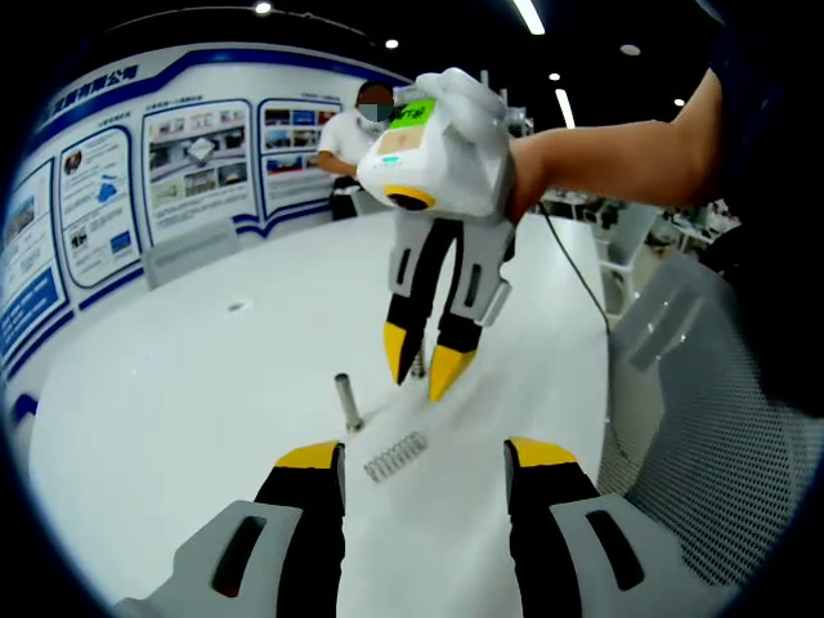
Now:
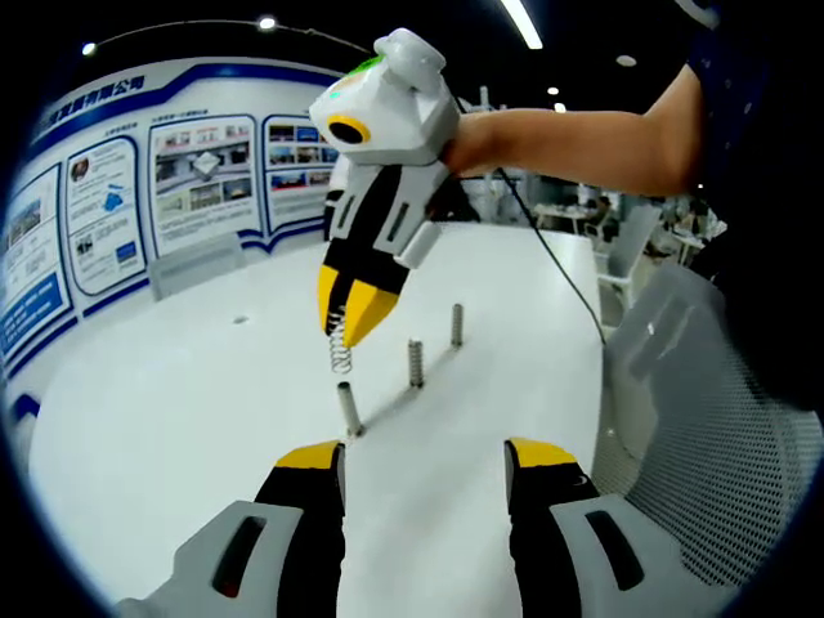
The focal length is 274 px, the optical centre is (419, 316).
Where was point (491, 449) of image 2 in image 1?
[494, 443]
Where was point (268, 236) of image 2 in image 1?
[264, 220]
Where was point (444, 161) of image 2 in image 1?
moved
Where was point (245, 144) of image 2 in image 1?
[240, 129]
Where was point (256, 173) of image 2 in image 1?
[252, 157]
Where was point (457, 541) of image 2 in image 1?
[460, 539]
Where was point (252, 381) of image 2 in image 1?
[248, 372]
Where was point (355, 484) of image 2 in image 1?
[355, 480]
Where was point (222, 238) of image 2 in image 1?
[217, 224]
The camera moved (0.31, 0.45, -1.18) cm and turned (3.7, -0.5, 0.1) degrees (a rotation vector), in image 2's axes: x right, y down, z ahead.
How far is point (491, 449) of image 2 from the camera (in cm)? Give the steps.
In image 1: (494, 443)
Lens distortion: too large to triangulate
Depth by eye ≈ 21.1 cm
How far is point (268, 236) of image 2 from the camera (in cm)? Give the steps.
In image 1: (264, 220)
Lens distortion: too large to triangulate
Depth by eye ≈ 201.9 cm
